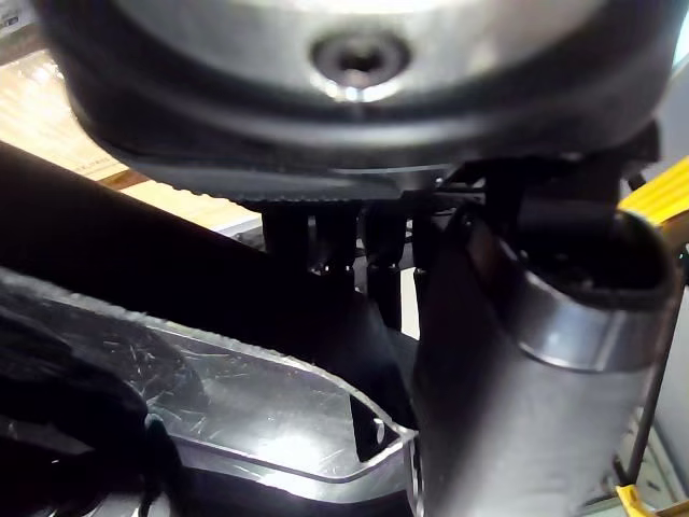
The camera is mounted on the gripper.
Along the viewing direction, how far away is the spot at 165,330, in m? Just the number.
0.072

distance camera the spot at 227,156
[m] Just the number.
0.053

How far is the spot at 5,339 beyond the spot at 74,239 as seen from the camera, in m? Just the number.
0.021

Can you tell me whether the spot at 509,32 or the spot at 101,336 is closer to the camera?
spot at 509,32

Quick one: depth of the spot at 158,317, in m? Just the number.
0.071

